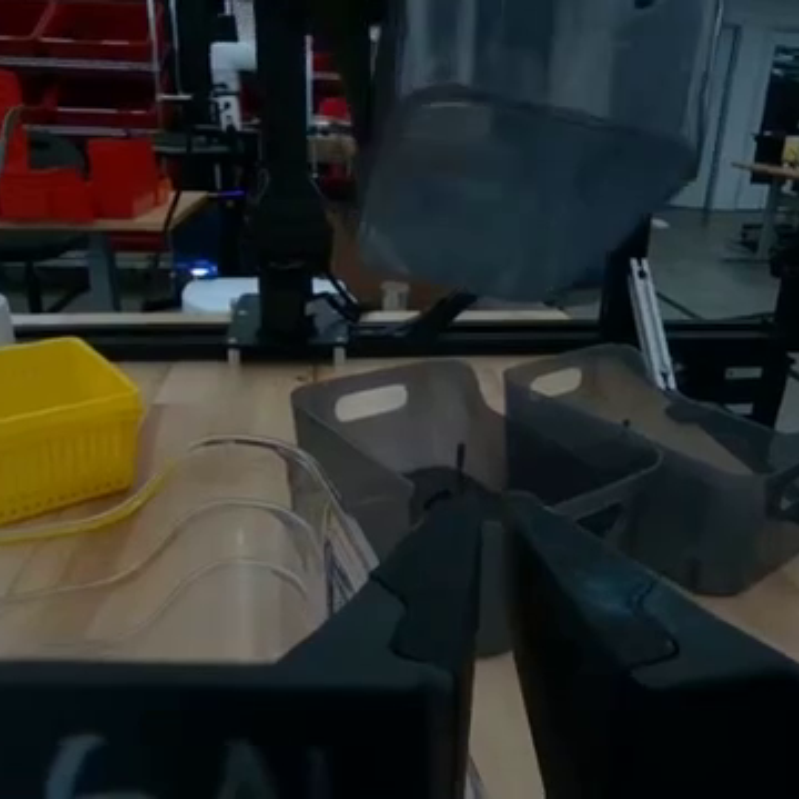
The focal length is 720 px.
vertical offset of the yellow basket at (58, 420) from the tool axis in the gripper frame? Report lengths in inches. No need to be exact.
4 down
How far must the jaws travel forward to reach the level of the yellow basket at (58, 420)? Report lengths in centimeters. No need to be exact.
30
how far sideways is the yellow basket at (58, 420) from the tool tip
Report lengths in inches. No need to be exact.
9 to the left
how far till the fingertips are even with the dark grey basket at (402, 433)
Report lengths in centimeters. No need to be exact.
38
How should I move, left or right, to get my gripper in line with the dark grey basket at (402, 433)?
left
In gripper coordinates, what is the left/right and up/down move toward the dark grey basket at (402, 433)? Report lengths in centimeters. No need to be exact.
4 to the left / 14 down
